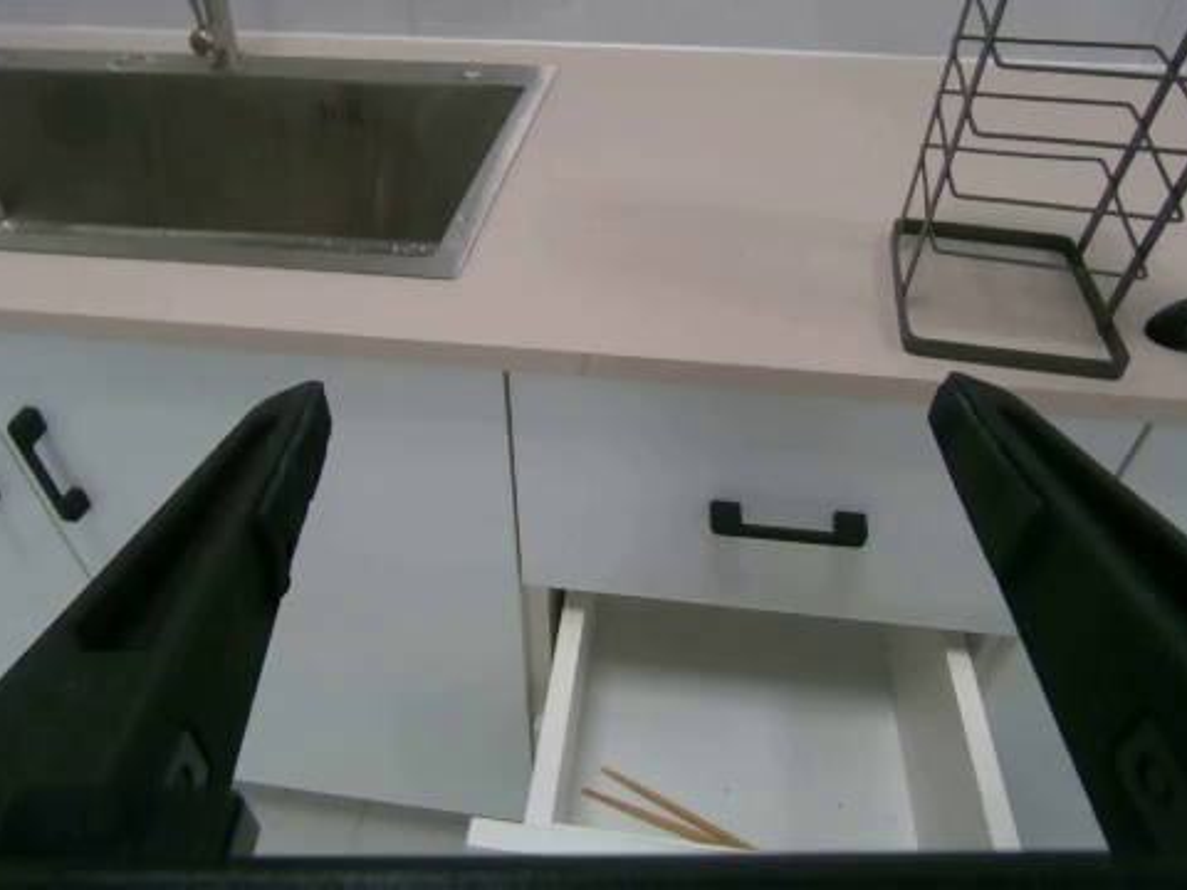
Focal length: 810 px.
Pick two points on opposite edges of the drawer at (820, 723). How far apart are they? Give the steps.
Actual size ~ 31.8 cm
Edges: (542, 723), (985, 723)
Size in the image = 985 - 542 = 443 px
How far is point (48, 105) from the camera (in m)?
0.84
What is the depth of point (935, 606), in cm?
57.7
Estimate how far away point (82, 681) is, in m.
0.07
